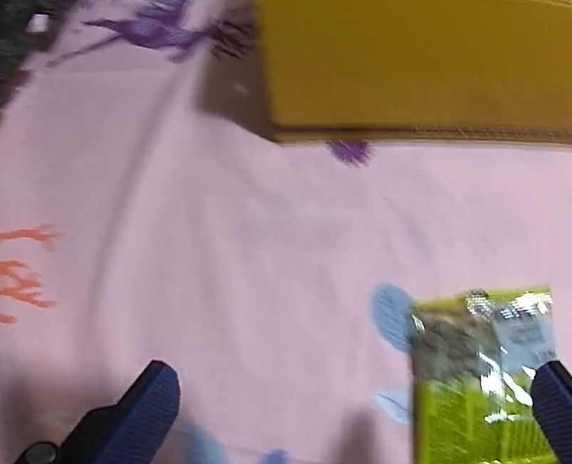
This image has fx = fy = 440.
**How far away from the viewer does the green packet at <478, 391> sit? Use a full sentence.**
Relative to the camera, the green packet at <478, 391> sits at a depth of 18.2cm.

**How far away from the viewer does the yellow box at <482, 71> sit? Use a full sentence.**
Relative to the camera, the yellow box at <482, 71> sits at a depth of 21.4cm.

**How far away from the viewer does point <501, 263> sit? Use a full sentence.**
Relative to the camera, point <501, 263> sits at a depth of 23.0cm.

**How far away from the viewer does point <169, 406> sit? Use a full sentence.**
Relative to the camera, point <169, 406> sits at a depth of 11.0cm.

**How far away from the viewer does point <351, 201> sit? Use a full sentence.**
Relative to the camera, point <351, 201> sits at a depth of 26.0cm.

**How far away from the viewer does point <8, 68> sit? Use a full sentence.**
Relative to the camera, point <8, 68> sits at a depth of 28.6cm.

